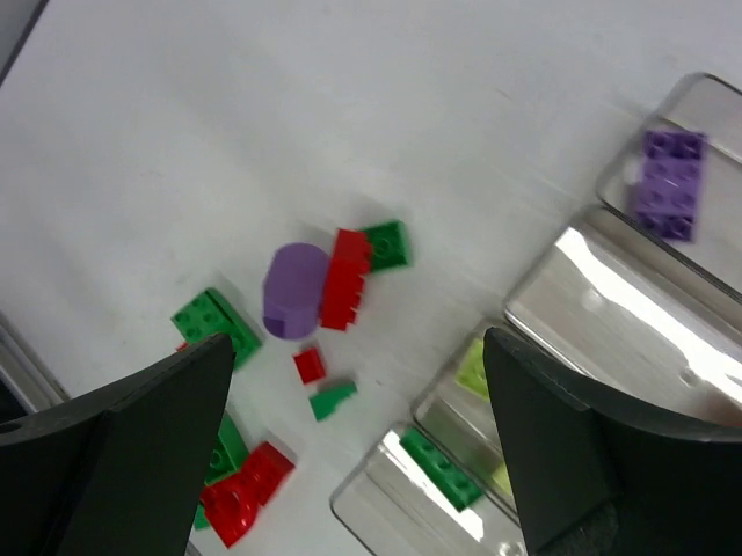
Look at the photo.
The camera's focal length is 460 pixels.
Which object is farther from the gripper's fingertips in 3D space, the purple round lego at (295, 278) or the small red lego at (310, 365)?
the small red lego
If the gripper stays perfectly still, does the green brick at (452, 481) have to move to the right to line up with it?
nope
To put the purple round lego at (295, 278) at the green brick at (452, 481), which way in the frame must it move? Answer with up or down.
down
